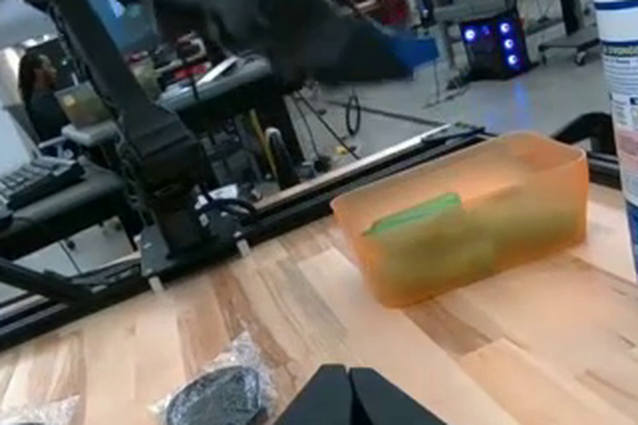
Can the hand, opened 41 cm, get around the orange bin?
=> yes
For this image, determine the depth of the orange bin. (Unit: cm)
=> 47.4 cm
